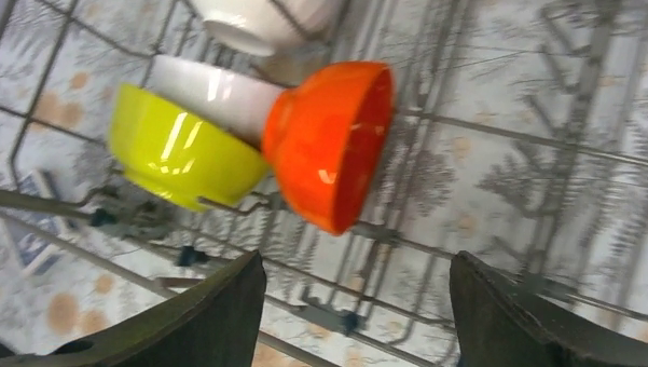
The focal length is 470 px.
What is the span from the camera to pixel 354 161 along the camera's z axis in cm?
29.1

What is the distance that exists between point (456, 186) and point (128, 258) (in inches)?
11.97

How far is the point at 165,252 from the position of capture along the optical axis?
418 mm

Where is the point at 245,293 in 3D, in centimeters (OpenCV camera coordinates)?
(-2.1, 3.0, 12.7)

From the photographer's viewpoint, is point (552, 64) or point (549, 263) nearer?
point (549, 263)

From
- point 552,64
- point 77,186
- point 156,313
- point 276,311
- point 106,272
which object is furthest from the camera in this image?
point 77,186

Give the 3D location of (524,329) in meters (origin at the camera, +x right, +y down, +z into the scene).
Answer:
(0.036, 0.026, 0.080)

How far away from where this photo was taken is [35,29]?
1.846ft

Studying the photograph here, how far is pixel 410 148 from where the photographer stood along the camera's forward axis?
14.24 inches

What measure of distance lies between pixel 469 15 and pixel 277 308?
27.9 cm

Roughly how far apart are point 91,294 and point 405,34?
0.371 meters

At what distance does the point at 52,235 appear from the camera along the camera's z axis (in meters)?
0.449

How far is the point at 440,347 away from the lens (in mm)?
321

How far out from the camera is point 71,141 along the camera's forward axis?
0.501 m

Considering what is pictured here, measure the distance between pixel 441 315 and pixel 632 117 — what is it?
0.628ft

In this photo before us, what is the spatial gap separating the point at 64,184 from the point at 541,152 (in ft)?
1.484

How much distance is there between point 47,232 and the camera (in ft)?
1.486

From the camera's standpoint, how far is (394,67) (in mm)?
382

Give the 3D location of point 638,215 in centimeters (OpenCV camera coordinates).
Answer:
(20.9, 2.1, 29.2)

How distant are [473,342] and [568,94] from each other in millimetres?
274

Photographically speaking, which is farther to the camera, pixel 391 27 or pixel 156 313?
pixel 391 27

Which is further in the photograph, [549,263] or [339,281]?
[339,281]

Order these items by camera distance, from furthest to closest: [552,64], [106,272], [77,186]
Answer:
1. [77,186]
2. [106,272]
3. [552,64]
